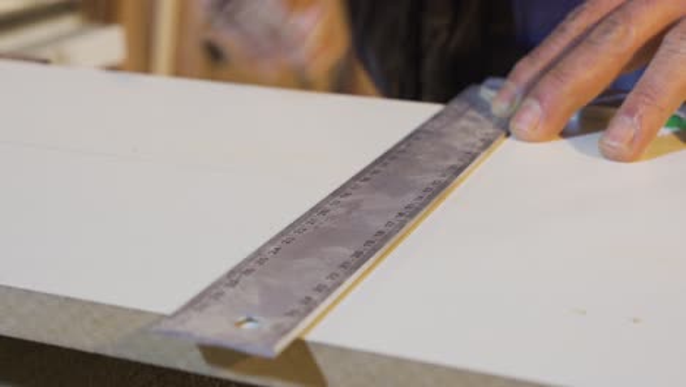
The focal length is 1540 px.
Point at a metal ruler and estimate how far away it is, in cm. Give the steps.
Pixel: (337, 236)
Edges: (197, 342), (490, 113)
Size in pixels = √((490 − 197)² + (342 − 113)²) = 372 px
Physical size ≈ 18.0 cm
Distance = focal length × physical size ÷ size in pixels = 1540 × 18.0 ÷ 372 = 74.5 cm
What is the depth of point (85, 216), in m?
0.791
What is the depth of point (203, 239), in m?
0.760
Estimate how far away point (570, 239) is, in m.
0.775
